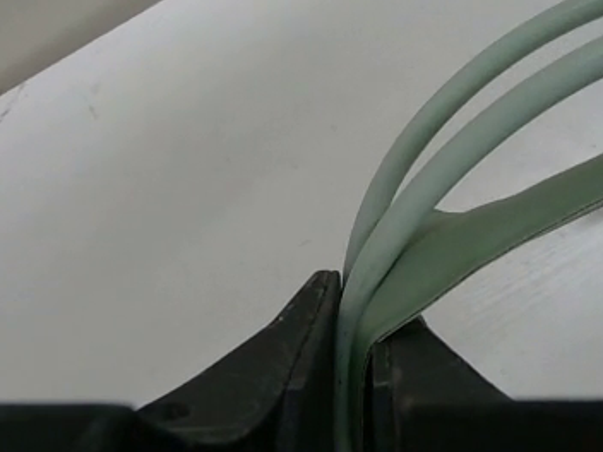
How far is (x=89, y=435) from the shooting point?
0.035 meters

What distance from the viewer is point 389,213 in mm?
116

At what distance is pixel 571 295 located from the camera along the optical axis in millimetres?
466

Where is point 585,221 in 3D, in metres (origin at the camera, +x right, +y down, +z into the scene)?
(0.211, -0.003, 0.478)

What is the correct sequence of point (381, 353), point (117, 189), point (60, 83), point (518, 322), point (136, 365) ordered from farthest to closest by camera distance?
point (60, 83), point (117, 189), point (136, 365), point (518, 322), point (381, 353)

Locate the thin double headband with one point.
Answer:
(562, 52)

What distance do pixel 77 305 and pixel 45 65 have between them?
228 millimetres

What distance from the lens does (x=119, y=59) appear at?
0.619 metres

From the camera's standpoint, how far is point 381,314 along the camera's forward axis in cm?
11.0

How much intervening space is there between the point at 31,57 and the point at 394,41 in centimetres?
32.5

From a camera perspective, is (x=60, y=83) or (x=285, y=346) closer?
(x=285, y=346)

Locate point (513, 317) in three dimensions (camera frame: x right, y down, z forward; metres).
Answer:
(0.154, 0.067, 0.473)

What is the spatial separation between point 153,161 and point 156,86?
70mm

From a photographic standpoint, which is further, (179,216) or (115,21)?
(115,21)

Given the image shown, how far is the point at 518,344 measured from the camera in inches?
18.40

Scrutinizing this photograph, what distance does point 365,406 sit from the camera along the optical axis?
111mm

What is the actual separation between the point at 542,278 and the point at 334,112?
8.41 inches

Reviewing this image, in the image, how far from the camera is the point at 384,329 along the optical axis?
4.15 inches
